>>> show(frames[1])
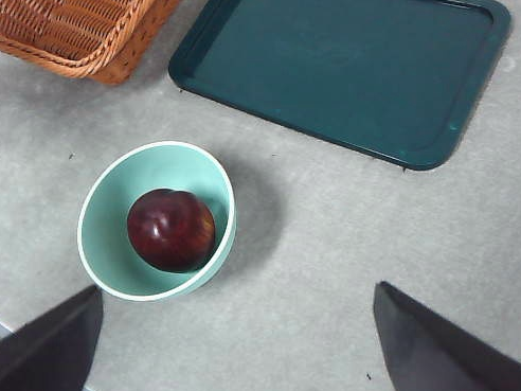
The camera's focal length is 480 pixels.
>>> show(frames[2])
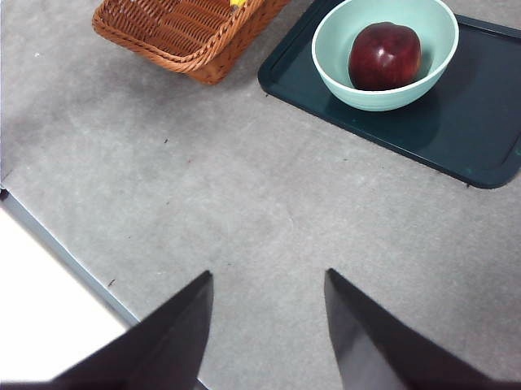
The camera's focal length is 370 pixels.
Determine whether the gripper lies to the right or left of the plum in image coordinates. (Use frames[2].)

left

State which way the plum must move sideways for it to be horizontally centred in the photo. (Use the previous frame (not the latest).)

right

